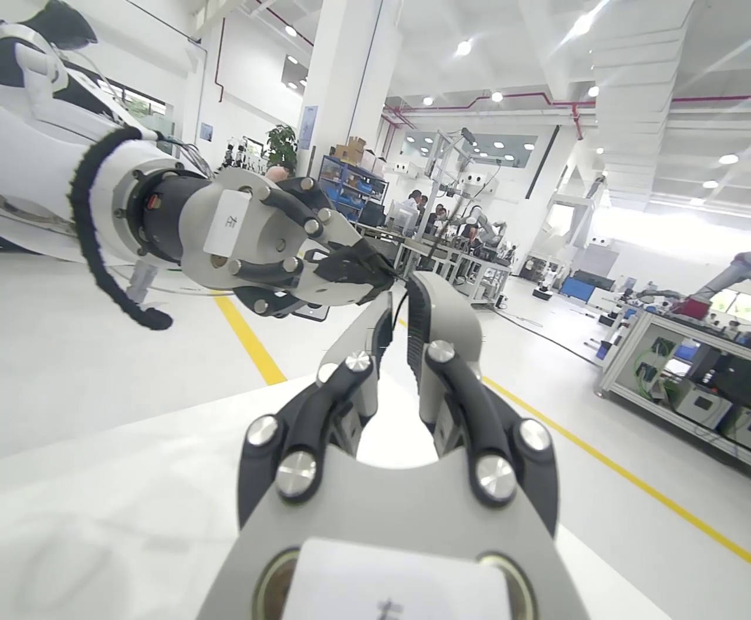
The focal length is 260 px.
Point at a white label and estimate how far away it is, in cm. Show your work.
Location: (340, 580)
Edges: (293, 579), (504, 579)
Span in pixels = 504 − 293 = 211 px
Actual span ≈ 3.4 cm
Depth = focal length × actual span ÷ span in pixels = 260 × 3.4 ÷ 211 = 4.2 cm
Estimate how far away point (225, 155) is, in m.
5.88
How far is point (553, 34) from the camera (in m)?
3.88
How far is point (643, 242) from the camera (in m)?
5.64
